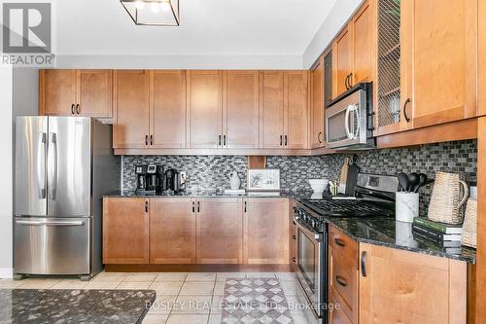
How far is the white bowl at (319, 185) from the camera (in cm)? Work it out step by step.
Endpoints: (308, 182), (328, 182)
Physical span: about 23.6 cm
Apparent span = 328 - 308 = 20 px
Focal length: about 300 px
Distance from the camera = focal length * physical span / apparent span = 300 * 23.6 / 20 = 354.0 cm
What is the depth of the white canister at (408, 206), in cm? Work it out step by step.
Endpoints: (406, 191), (406, 222)
Physical span: about 18.8 cm
Apparent span = 222 - 191 = 31 px
Distance from the camera = focal length * physical span / apparent span = 300 * 18.8 / 31 = 181.9 cm
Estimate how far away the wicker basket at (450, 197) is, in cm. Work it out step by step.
Endpoints: (455, 173), (444, 223)
Physical span: about 25.0 cm
Apparent span = sqrt((455 - 444)^2 + (223 - 173)^2) = 51 px
Distance from the camera = focal length * physical span / apparent span = 300 * 25.0 / 51 = 147.1 cm
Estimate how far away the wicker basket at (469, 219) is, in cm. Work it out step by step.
Endpoints: (469, 197), (468, 247)
Physical span: about 20.9 cm
Apparent span = sqrt((469 - 468)^2 + (247 - 197)^2) = 50 px
Distance from the camera = focal length * physical span / apparent span = 300 * 20.9 / 50 = 125.4 cm
